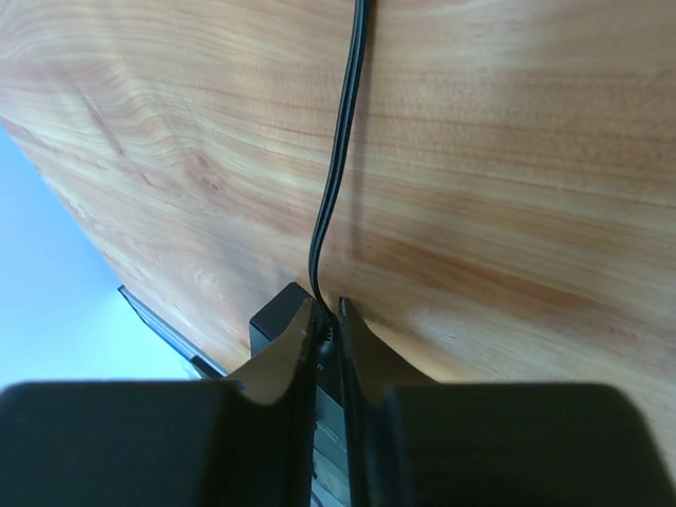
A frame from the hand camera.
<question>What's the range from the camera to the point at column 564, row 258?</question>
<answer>About 0.077m.</answer>
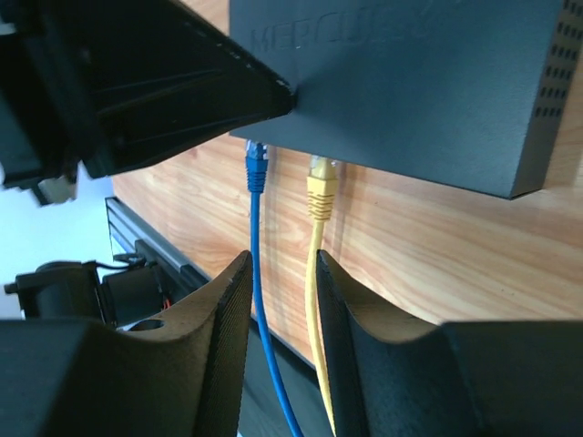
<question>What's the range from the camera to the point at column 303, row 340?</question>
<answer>About 0.229m.</answer>
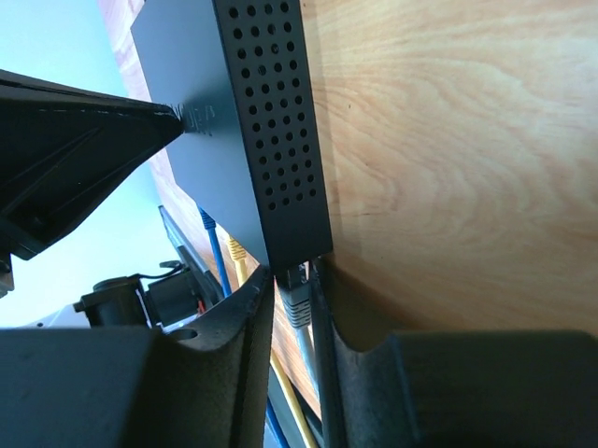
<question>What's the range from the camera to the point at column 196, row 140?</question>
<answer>About 0.156m.</answer>
